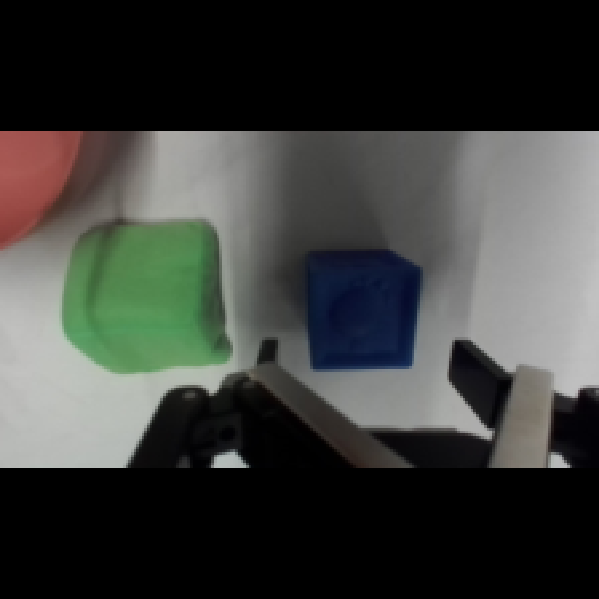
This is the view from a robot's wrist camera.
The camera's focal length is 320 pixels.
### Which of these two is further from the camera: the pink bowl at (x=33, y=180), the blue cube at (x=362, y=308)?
The pink bowl.

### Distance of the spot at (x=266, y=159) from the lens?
About 0.188 metres.

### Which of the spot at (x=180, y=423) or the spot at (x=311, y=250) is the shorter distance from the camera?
The spot at (x=180, y=423).

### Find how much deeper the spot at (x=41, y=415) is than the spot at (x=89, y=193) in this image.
About 0.043 metres.

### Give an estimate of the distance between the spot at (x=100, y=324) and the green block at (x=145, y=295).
About 0.029 metres.

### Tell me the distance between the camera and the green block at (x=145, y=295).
About 0.169 metres.

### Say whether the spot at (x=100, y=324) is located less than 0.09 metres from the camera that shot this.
No.

